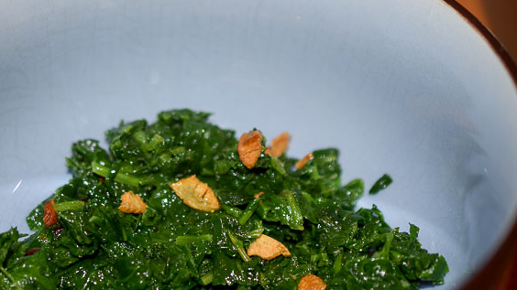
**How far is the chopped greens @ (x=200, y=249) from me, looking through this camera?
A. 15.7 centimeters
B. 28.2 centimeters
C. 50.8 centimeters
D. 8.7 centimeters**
B. 28.2 centimeters

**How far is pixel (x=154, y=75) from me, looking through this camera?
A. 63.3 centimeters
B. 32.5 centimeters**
B. 32.5 centimeters

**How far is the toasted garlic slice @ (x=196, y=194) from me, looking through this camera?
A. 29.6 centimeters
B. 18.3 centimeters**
A. 29.6 centimeters

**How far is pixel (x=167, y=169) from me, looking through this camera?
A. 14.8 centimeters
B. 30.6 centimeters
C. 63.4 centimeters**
B. 30.6 centimeters

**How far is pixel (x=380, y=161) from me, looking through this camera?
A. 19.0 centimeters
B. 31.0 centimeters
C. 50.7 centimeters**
B. 31.0 centimeters

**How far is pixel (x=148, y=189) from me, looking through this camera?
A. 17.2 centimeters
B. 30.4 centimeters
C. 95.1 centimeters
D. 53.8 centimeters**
B. 30.4 centimeters

